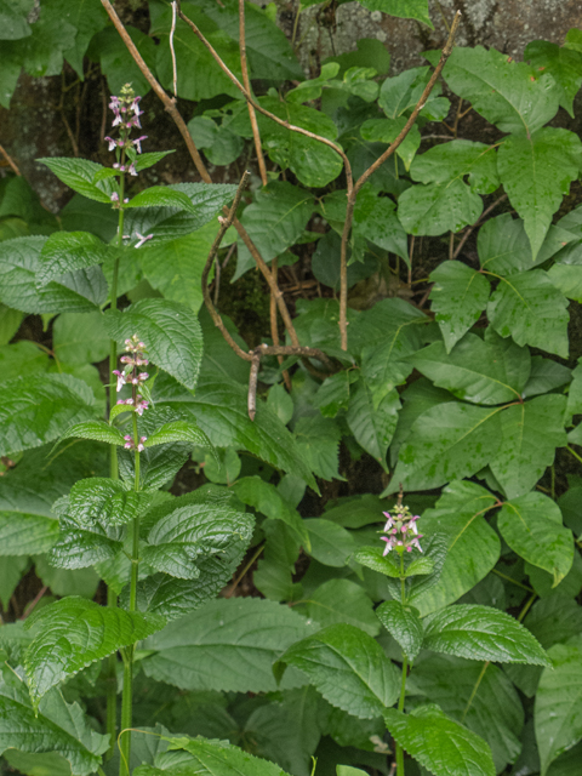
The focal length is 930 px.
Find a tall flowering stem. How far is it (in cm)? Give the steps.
Location: (125, 166)
Opposite edges: (110, 753), (125, 89)
Span in pixels = √((125 − 110)² + (753 − 89)²) = 664 px
Real span ≈ 51.7 cm
Depth = focal length × real span / span in pixels = 930 × 51.7 / 664 = 72.4 cm
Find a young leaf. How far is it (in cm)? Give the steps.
Location: (224, 645)
Opposite edges: (143, 666), (312, 626)
Span in pixels = √((312 − 143)² + (666 − 626)²) = 174 px
Real span ≈ 14.8 cm
Depth = focal length × real span / span in pixels = 930 × 14.8 / 174 = 79.1 cm
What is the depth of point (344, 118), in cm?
99.8
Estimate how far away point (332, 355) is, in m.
0.95
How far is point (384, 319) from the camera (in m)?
0.97
